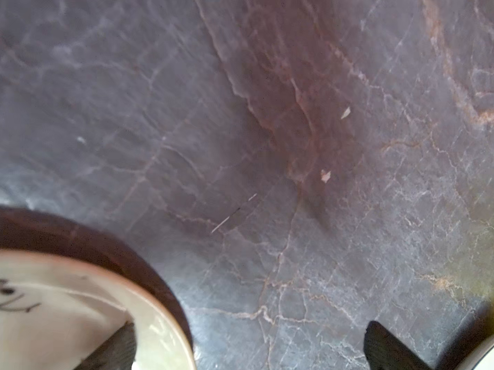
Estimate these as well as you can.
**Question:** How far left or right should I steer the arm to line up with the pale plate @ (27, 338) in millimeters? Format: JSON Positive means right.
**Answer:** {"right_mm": -79}

